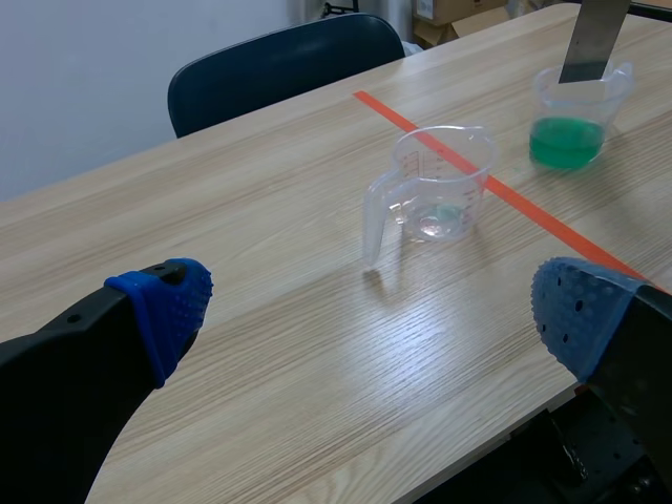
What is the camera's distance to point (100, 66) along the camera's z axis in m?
0.856

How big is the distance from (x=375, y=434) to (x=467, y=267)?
17.8 centimetres

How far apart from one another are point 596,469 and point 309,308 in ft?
1.198

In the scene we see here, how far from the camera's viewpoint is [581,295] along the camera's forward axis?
0.090 meters

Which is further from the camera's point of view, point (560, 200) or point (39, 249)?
point (39, 249)

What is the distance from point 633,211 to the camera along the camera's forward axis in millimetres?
406

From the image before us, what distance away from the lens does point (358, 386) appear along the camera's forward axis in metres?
0.323

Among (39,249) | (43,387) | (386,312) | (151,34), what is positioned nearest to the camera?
(43,387)

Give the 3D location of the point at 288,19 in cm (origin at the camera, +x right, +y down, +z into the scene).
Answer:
(-25.1, -117.9, 199.8)

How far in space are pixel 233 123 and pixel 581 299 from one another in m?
0.650

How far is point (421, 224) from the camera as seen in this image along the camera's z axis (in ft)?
1.316

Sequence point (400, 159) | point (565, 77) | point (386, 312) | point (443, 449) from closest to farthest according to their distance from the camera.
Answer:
1. point (443, 449)
2. point (386, 312)
3. point (400, 159)
4. point (565, 77)

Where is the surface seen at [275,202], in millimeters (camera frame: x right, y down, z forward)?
(-77, -71, 500)

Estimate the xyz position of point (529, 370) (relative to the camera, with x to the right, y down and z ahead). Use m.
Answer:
(0.145, 0.084, 0.312)

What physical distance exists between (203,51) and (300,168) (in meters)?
0.951

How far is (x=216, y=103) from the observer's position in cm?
67.9

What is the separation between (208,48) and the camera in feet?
4.198

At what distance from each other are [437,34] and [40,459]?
2622 millimetres

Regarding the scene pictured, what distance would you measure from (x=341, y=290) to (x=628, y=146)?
384 mm

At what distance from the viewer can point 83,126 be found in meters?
0.815

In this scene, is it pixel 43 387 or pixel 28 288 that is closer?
pixel 43 387

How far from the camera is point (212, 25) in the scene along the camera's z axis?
4.289 feet

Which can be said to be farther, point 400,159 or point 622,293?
point 400,159
